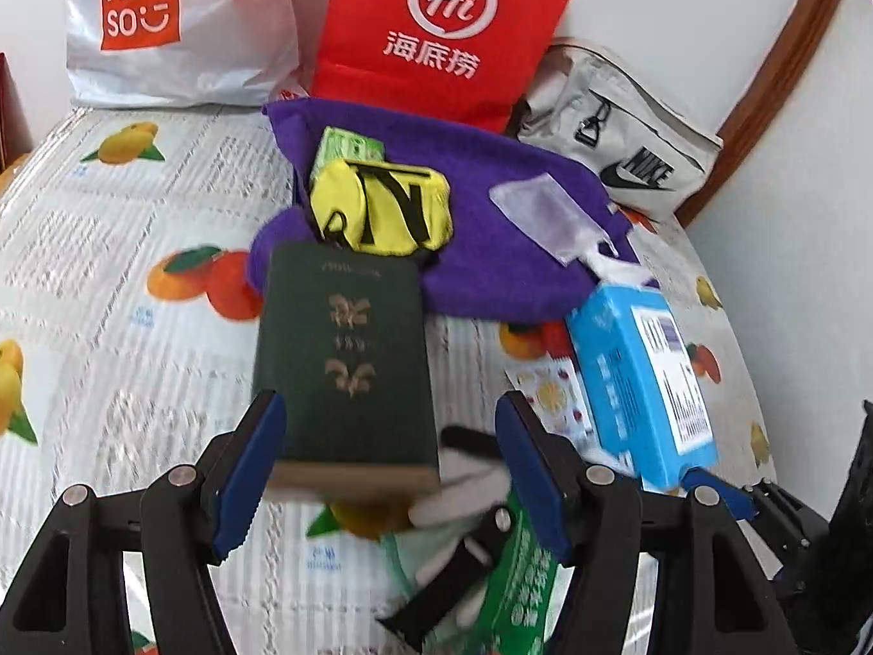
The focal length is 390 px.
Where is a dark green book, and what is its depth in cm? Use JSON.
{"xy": [346, 357], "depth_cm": 16.6}
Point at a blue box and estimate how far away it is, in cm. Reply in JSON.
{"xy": [643, 383], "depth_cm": 22.1}
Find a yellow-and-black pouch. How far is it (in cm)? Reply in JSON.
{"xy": [381, 207], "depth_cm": 27.5}
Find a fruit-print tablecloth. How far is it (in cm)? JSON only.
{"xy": [76, 299], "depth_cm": 19.3}
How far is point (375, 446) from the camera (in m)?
0.148
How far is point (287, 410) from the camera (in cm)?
14.6
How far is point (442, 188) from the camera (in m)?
0.299
